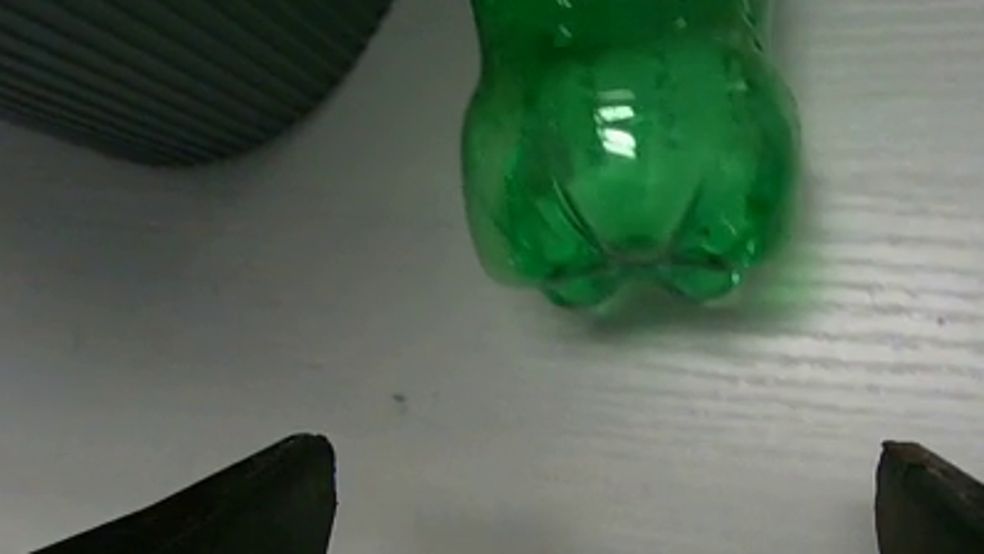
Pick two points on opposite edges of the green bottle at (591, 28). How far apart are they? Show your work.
Actual size ~ 5.2 cm
Opposite edges: (476, 30), (768, 27)
Size in the image = sqrt((768 - 476)**2 + (30 - 27)**2) = 292 px
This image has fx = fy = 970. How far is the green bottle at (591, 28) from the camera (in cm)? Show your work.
Depth = focal length * actual size / size in the image = 970 * 5.2 / 292 = 17.3 cm
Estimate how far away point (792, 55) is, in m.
0.206
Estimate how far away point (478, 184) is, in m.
0.167
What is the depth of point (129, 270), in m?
0.238
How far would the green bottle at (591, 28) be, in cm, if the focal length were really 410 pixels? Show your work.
Depth = focal length * actual size / size in the image = 410 * 5.2 / 292 = 7.3 cm
